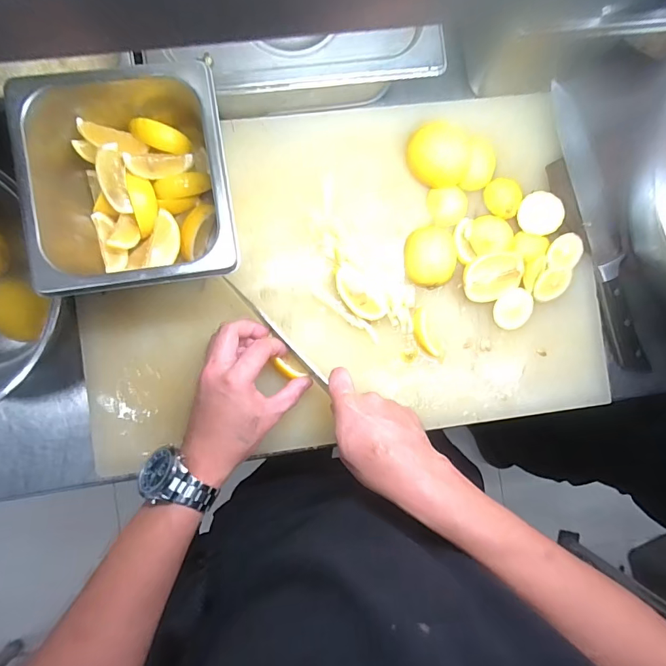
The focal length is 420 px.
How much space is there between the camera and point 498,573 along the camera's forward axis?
0.977 ft

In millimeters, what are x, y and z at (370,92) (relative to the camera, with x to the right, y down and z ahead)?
(40, -256, 448)

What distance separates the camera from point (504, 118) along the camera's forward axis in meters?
0.455

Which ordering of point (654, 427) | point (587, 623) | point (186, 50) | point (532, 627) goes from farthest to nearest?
point (654, 427), point (186, 50), point (587, 623), point (532, 627)

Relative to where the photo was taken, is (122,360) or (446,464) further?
(122,360)

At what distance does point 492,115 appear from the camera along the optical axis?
1.502ft

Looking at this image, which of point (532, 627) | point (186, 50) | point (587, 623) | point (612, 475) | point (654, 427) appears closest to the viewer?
point (532, 627)

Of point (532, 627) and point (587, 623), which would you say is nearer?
point (532, 627)

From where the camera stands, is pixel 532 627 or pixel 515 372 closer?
pixel 532 627

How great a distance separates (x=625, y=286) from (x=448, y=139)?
255mm

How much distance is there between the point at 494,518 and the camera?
12.53 inches

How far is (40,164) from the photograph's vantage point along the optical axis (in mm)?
364

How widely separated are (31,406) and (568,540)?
1.565m

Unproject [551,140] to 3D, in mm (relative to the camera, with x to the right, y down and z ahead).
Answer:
(232, -205, 446)

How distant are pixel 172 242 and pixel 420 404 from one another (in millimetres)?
296

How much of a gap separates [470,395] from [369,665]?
292mm

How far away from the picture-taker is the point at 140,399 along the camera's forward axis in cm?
42.9

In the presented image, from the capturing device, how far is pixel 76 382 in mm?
437

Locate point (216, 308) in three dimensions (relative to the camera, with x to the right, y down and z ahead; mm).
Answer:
(-121, -26, 438)

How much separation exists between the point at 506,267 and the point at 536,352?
0.342 feet

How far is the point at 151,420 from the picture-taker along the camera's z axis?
430 millimetres

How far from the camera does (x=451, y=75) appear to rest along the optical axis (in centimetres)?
47.5

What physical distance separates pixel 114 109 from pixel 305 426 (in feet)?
1.155
